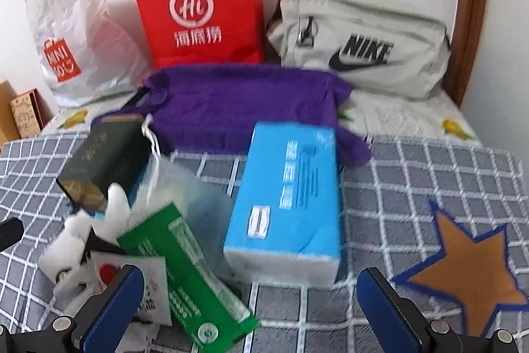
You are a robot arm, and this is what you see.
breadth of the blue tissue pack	8.5 cm
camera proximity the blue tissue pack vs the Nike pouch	the blue tissue pack
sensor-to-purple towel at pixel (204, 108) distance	41.7 cm
